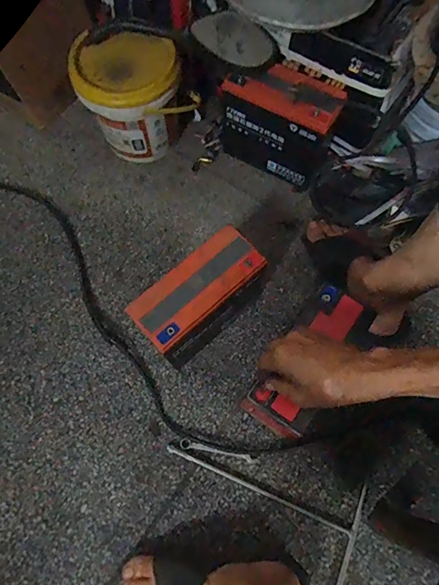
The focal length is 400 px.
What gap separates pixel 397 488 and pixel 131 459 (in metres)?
0.401

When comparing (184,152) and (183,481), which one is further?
(184,152)

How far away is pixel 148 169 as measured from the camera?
0.777 meters

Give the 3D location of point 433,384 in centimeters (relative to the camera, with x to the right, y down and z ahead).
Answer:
(17.7, 7.6, 33.1)

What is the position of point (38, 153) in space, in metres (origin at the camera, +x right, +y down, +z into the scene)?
(-0.362, -0.279, 0.802)

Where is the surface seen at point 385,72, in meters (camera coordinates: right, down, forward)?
(0.242, -0.321, 0.582)

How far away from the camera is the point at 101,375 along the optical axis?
2.113ft

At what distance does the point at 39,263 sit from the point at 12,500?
37.7 centimetres

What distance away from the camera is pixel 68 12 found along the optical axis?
748 mm

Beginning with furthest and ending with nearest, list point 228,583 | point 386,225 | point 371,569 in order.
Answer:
point 386,225 → point 371,569 → point 228,583

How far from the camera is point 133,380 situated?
0.639 meters

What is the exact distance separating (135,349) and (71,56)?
0.484 metres

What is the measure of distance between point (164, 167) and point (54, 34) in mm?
321

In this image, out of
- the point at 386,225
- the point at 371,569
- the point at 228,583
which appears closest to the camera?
the point at 228,583

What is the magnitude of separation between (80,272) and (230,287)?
0.321 meters

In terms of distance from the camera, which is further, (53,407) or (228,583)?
(53,407)

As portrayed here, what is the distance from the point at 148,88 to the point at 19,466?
618mm

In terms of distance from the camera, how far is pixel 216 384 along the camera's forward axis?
0.639 metres

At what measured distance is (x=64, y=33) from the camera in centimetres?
76.1

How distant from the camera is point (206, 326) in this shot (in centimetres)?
66.7

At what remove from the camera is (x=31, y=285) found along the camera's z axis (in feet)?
2.277

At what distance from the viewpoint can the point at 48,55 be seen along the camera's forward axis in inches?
30.19

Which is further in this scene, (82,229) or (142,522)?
(82,229)
